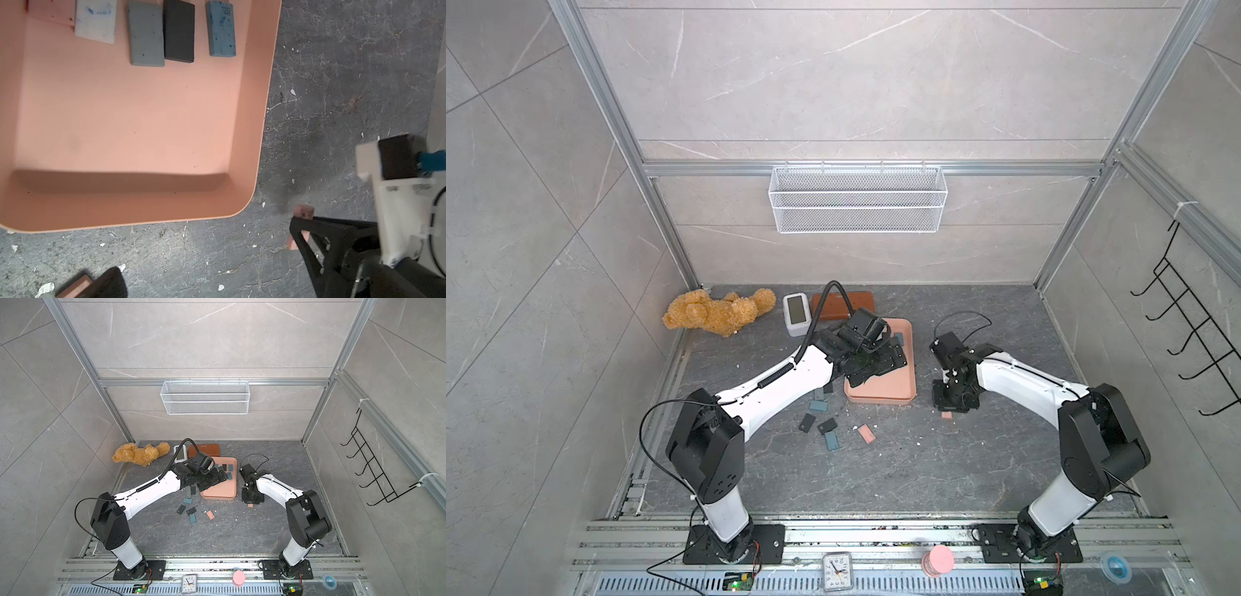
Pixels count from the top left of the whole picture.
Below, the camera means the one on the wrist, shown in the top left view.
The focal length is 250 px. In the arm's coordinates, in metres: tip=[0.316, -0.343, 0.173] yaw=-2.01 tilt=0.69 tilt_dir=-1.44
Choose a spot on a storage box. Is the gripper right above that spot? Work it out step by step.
Storage box: at (123, 122)
Where the gripper would land: (149, 188)
Error right in the picture: about -0.017 m
Error up in the picture: about 0.054 m
Picture right, in the arm's axes = (cos(yaw), sin(yaw)) = (cos(-2.01), sin(-2.01)) = (-0.425, -0.905)
Picture up, in the arm's axes = (-sin(yaw), cos(yaw)) = (0.905, -0.425)
Move = error right * picture right + error up * picture up = -0.017 * (-0.425, -0.905) + 0.054 * (0.905, -0.425) = (0.056, -0.008) m
New position = tip + move = (0.316, -0.343) + (0.056, -0.008) = (0.372, -0.351) m
Length of the move = sqrt(0.056^2 + (-0.008)^2) = 0.057 m
Lined up (within 0.02 m)? 0.057 >= 0.02, so no
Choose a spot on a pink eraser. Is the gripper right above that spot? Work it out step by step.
Pink eraser: at (303, 211)
Where the gripper would land: (149, 188)
Error right in the picture: about 0.142 m
Error up in the picture: about -0.037 m
Picture right, in the arm's axes = (cos(yaw), sin(yaw)) = (cos(-2.01), sin(-2.01)) = (-0.425, -0.905)
Picture up, in the arm's axes = (-sin(yaw), cos(yaw)) = (0.905, -0.425)
Move = error right * picture right + error up * picture up = 0.142 * (-0.425, -0.905) + (-0.037) * (0.905, -0.425) = (-0.094, -0.113) m
New position = tip + move = (0.316, -0.343) + (-0.094, -0.113) = (0.222, -0.456) m
Length of the move = sqrt((-0.094)^2 + (-0.113)^2) = 0.147 m
Lined up (within 0.02 m)? 0.147 >= 0.02, so no
